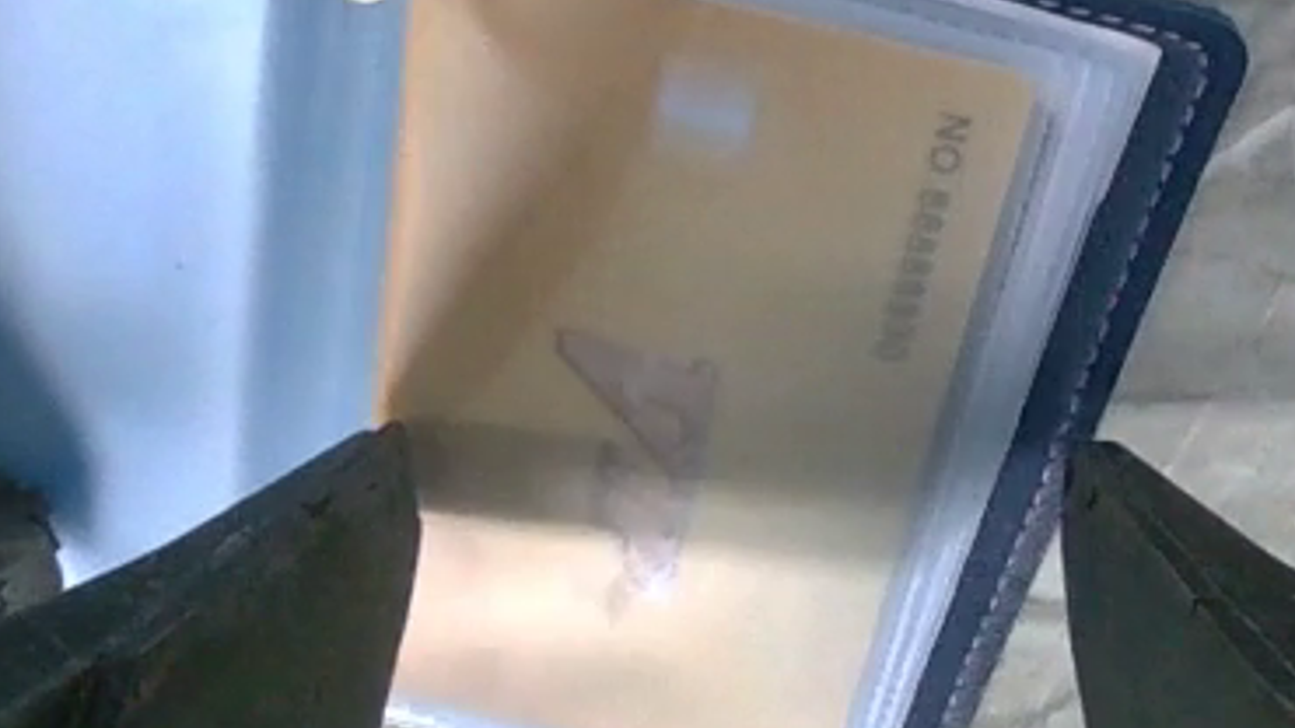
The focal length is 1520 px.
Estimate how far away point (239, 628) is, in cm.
10.2
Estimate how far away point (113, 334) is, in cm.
14.9
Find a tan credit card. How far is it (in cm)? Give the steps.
Position in the image: (705, 176)
Opposite edges: (387, 311), (936, 440)
Size in the image = sqrt((936 - 387)^2 + (440 - 311)^2) = 564 px
Physical size ≈ 5.6 cm
Depth = focal length * physical size / size in the image = 1520 * 5.6 / 564 = 15.1 cm
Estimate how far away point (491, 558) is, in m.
0.158
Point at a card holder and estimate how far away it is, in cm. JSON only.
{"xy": [148, 110], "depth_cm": 13.8}
